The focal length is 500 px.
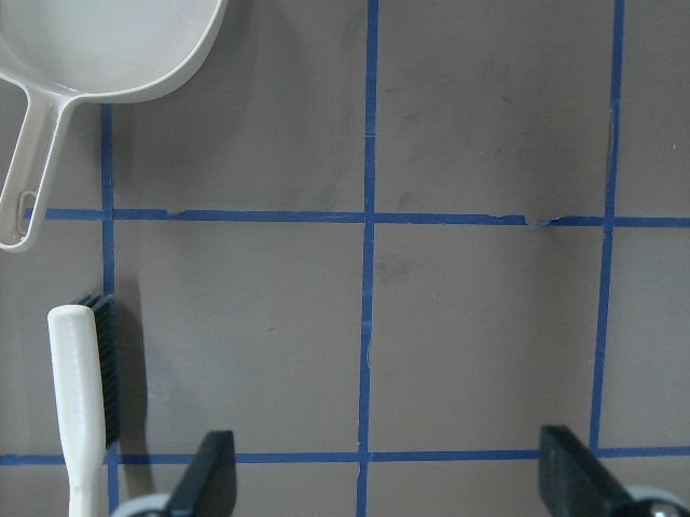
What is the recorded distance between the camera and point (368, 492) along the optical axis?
50.1 cm

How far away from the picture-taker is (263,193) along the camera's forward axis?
46.8 cm

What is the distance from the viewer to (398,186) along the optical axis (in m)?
0.475

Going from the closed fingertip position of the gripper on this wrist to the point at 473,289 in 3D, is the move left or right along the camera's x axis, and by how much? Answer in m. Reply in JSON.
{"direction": "right", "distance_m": 0.109}

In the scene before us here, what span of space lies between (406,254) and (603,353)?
0.225m

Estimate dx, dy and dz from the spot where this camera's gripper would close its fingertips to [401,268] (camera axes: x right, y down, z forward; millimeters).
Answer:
(38, -47, 322)

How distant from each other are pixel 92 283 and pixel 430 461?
372 mm

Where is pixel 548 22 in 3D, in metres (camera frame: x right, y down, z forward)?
(0.185, -0.220, 0.468)

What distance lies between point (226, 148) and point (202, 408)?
25.2 centimetres

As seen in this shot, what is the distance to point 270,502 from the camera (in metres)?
0.496

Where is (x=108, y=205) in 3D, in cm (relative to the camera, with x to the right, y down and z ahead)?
(-22.5, -4.6, 46.1)

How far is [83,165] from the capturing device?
45.7 cm

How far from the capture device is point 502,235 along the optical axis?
485mm

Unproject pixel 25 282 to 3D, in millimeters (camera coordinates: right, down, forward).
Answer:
(-304, 26, 463)

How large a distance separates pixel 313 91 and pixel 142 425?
14.16 inches

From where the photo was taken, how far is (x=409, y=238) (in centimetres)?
48.0

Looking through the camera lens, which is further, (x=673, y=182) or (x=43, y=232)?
(x=673, y=182)

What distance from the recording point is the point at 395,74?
1.524ft

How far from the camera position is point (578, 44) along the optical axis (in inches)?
18.56

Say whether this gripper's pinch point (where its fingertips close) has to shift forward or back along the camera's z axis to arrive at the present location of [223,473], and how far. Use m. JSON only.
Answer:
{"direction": "back", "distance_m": 0.028}

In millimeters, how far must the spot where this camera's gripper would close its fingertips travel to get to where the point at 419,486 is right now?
390

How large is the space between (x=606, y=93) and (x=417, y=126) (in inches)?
7.31

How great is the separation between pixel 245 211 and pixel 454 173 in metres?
0.202

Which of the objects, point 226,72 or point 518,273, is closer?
point 226,72

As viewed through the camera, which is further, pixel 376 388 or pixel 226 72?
pixel 376 388
